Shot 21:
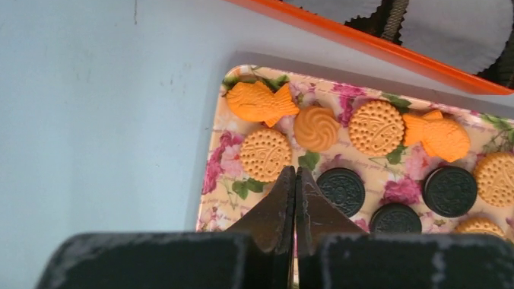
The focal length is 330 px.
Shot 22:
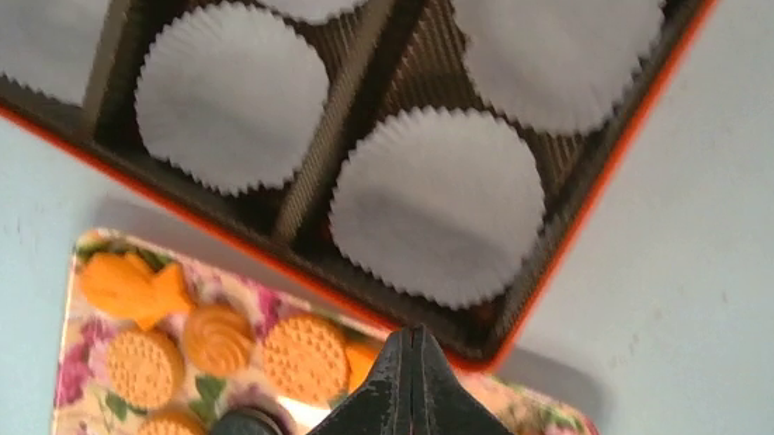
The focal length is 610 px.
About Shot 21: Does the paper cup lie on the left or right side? right
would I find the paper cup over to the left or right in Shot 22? left
